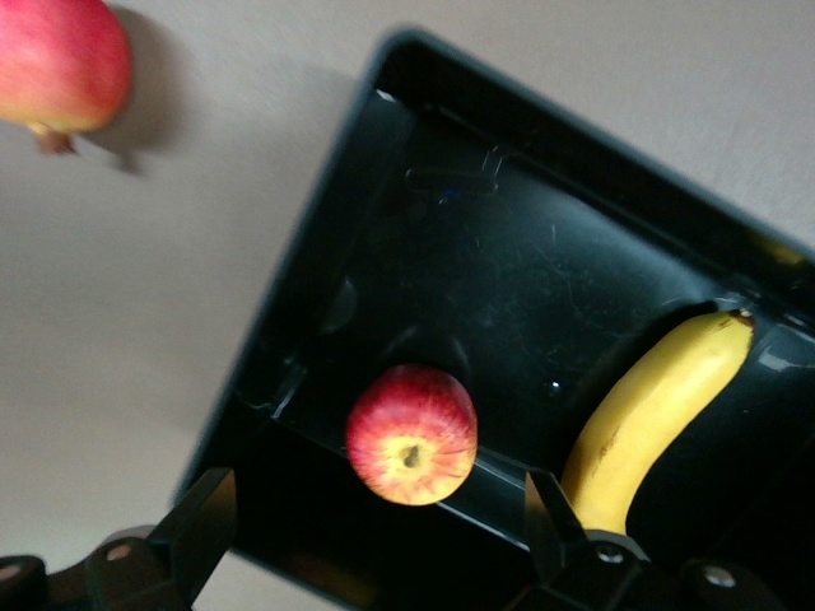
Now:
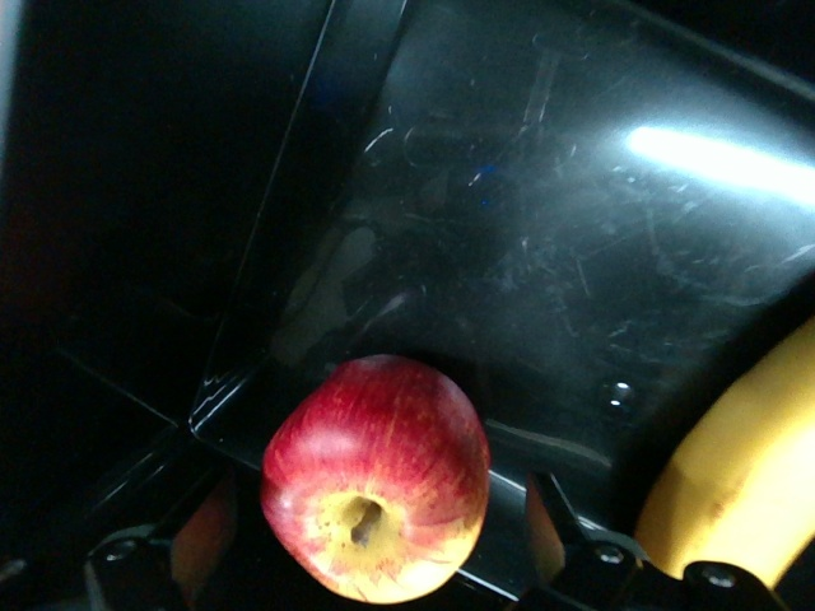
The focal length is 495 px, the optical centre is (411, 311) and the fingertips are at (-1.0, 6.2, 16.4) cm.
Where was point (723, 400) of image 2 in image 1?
[611, 391]
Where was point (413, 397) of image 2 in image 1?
[439, 385]
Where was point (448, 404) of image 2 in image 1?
[457, 390]
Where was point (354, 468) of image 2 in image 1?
[410, 422]
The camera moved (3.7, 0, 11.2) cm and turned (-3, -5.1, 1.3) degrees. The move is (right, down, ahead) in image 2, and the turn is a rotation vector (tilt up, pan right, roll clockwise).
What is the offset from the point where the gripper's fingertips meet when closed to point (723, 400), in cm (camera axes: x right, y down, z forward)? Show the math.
Same point in image 1: (611, 391)
Lens distortion: small
Corrected for the turn = (611, 391) rotated by (3, 5.1, -1.3) degrees = (664, 362)
Parallax in x = 664 - 723 = -59 px
Pixels from centre = 664 - 411 = 253 px
Depth = (focal length * move right - pixels from centre * move ahead) / parallax = (495 * 3.7 - 253 * 11.2) / (-59) = (1831.5 - 2833.6) / (-59) = -1002.1 / (-59) = 17.0 cm
Right of the camera ≈ 10.9 cm
Down from the camera ≈ 3.1 cm
From the fingertips = (right, down, depth) - fingertips = (10.9, 3.1, 17.0) - (-1.0, 6.2, 16.4) = (11.9, -3.1, 0.6) cm
Between the fingers? no
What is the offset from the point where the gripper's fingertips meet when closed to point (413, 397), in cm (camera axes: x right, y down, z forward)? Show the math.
Same point in image 1: (439, 385)
Lens distortion: small
Corrected for the turn = (439, 385) rotated by (3, 5.1, -1.3) degrees = (485, 358)
Parallax in x = 485 - 413 = 72 px
Pixels from centre = 485 - 411 = 74 px
Depth = (focal length * move right - pixels from centre * move ahead) / parallax = (495 * 3.7 - 74 * 11.2) / 72 = (1831.5 - 828.8) / 72 = 1002.7 / 72 = 13.9 cm
Right of the camera = (x - centre x) * depth / focal length = (413 - 411) * 13.9 / 495 = 0.1 cm
Down from the camera = (y - centre y) * depth / focal length = (397 - 311) * 13.9 / 495 = 2.4 cm
From the fingertips = (right, down, depth) - fingertips = (0.1, 2.4, 13.9) - (-1.0, 6.2, 16.4) = (1.1, -3.8, -2.5) cm
Between the fingers? no
